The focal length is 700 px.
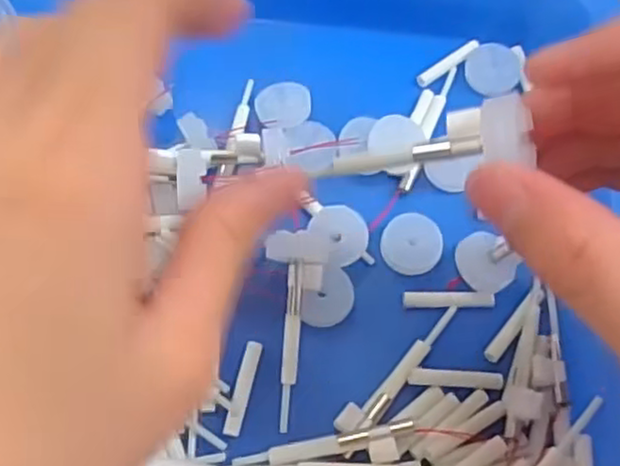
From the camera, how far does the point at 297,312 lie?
0.744 feet

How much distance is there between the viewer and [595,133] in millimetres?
168

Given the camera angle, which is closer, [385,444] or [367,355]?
[385,444]

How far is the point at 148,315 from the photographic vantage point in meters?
0.131

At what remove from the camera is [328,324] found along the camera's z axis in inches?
9.26

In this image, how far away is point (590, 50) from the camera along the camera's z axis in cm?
14.4

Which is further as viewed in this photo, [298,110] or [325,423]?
[298,110]

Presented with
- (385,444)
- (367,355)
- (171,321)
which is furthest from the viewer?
(367,355)

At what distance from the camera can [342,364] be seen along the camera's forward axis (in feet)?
0.760

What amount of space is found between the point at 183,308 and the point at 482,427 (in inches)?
4.76

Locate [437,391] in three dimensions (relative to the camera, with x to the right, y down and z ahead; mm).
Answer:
(41, 51, 224)

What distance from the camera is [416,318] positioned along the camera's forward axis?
0.778 ft

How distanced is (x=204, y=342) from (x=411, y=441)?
10.2 cm

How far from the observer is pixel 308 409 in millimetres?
225

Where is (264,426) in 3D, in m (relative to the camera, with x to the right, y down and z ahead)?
(-0.015, 0.061, 0.220)

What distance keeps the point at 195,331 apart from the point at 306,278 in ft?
0.309

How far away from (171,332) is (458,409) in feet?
0.396

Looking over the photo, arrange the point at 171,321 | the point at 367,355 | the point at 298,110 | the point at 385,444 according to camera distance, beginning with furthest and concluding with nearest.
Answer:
1. the point at 298,110
2. the point at 367,355
3. the point at 385,444
4. the point at 171,321

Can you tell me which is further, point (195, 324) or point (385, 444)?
point (385, 444)

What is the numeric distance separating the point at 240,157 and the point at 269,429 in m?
0.092

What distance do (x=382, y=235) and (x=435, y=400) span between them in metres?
0.059

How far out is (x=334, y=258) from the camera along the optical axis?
239mm

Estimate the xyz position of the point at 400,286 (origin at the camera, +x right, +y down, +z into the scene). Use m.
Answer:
(0.031, 0.018, 0.242)
